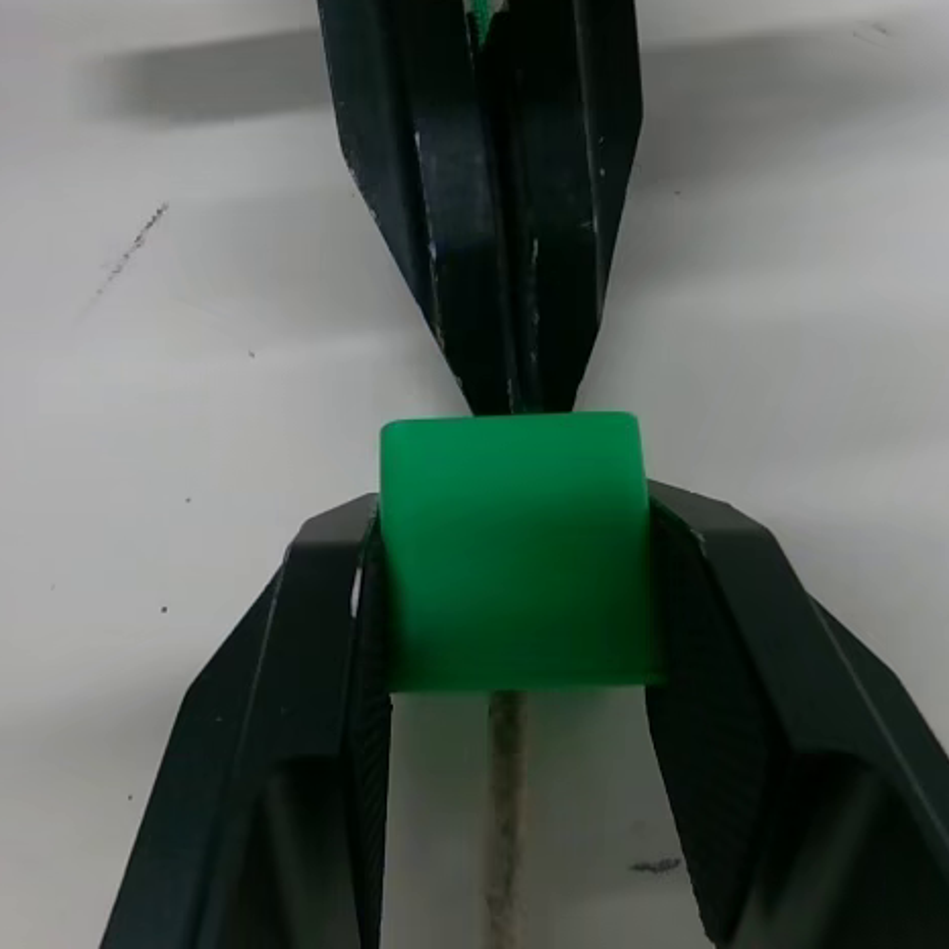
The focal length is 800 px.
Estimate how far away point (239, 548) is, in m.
0.108
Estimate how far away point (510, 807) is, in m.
0.095
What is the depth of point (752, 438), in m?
0.109
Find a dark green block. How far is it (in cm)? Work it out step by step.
Position in the image: (516, 552)
Opposite edges: (511, 416), (526, 688)
Apparent span = √((526 − 511)² + (688 − 416)²) = 272 px
Actual span ≈ 2.7 cm
Depth = focal length × actual span ÷ apparent span = 800 × 2.7 ÷ 272 = 7.9 cm
